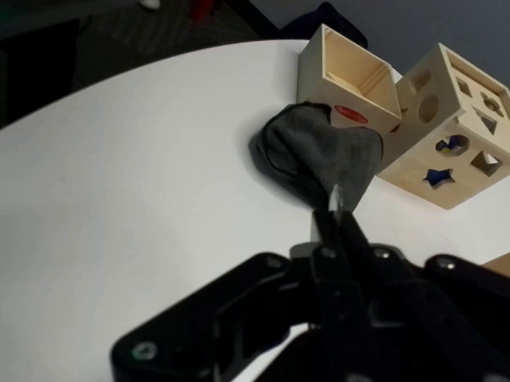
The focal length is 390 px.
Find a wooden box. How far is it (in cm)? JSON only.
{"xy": [460, 144], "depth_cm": 48.3}
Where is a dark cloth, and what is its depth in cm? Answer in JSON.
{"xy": [321, 155], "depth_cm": 42.2}
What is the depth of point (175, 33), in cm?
169.5
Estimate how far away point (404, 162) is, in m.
0.505
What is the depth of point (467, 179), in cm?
51.7
